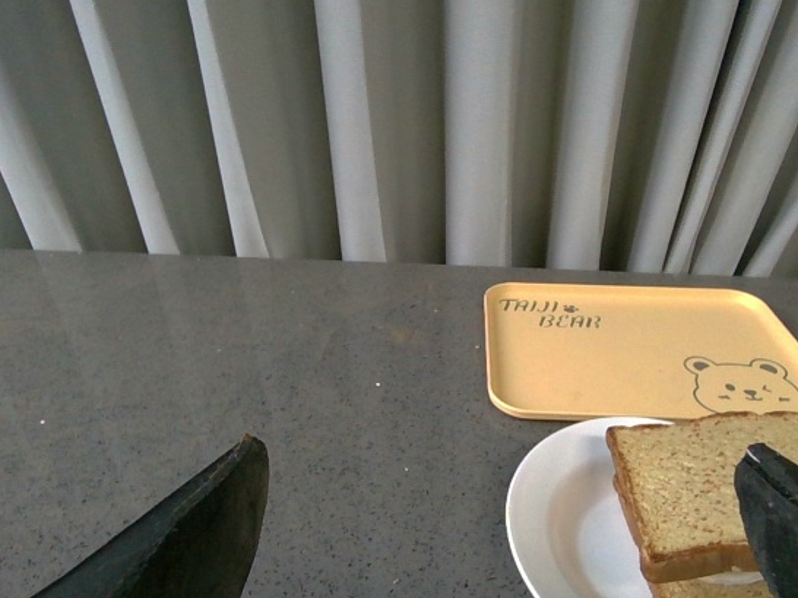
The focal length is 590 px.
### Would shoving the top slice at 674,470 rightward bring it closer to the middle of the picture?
no

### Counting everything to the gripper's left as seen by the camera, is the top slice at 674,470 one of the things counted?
no

